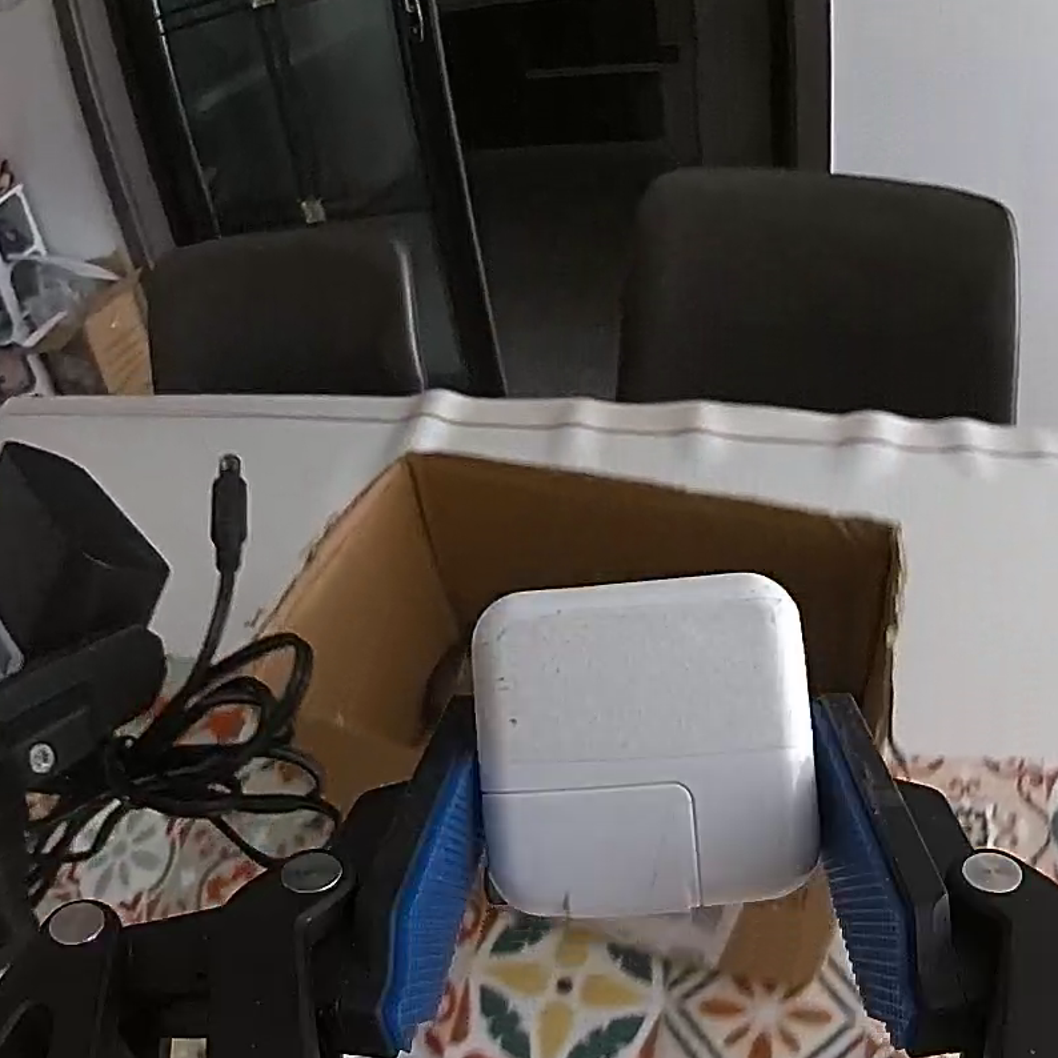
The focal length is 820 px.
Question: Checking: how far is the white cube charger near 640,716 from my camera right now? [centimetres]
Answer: 10.1 centimetres

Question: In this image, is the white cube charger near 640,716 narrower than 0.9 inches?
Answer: Nope

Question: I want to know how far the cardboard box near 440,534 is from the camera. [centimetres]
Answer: 41.8 centimetres

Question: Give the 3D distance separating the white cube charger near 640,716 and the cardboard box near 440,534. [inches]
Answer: 13.2 inches

